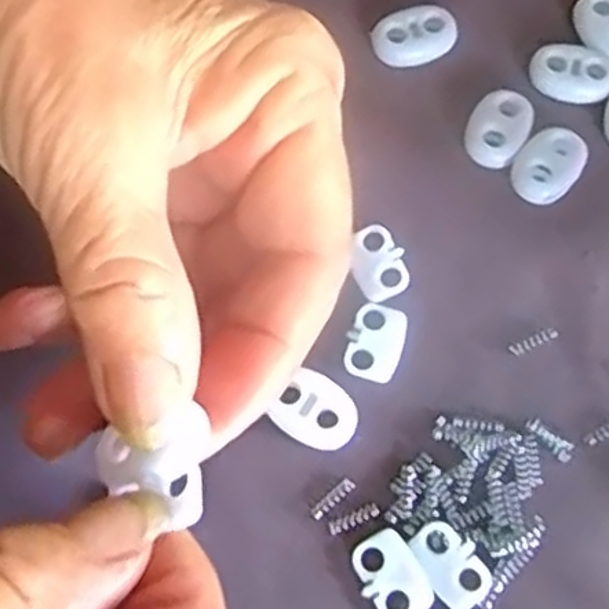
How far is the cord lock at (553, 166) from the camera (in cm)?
22.5
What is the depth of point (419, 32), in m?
0.233
